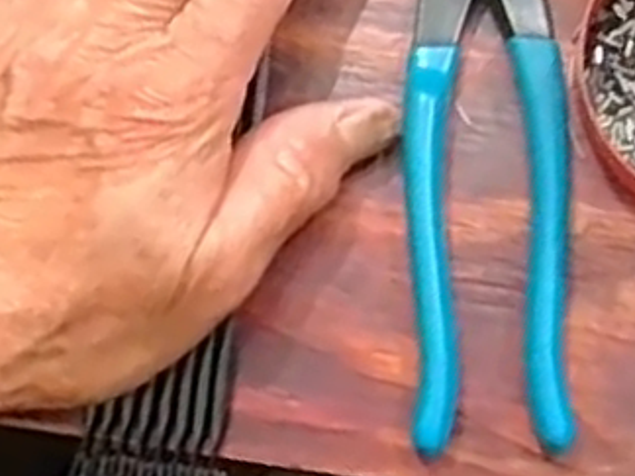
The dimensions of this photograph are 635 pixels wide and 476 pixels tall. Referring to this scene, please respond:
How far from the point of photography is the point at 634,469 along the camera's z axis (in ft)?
0.94

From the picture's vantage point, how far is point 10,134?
0.916 ft

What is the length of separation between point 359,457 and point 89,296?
0.08 metres

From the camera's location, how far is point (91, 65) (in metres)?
0.28

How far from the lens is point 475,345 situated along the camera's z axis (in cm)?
29.8

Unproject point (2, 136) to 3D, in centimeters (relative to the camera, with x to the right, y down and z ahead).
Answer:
(-6.9, -2.3, 28.0)

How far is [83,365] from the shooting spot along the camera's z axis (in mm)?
279

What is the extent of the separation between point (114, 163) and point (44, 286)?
0.03 m

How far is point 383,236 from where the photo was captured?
12.01 inches

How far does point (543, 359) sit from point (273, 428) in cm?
6.9

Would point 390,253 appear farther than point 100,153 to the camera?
Yes

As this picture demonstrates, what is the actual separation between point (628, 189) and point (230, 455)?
120 millimetres

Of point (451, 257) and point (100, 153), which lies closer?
point (100, 153)

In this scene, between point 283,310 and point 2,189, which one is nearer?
point 2,189

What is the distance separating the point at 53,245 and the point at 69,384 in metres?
0.03

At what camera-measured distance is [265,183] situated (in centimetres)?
28.3

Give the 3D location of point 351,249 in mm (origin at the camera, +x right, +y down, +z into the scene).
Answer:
(9, 3, 306)

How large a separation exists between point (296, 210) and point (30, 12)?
0.259 feet

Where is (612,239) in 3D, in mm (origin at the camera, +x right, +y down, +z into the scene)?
(76, 1, 298)

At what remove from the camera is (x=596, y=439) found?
0.952 feet

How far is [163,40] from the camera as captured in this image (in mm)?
278
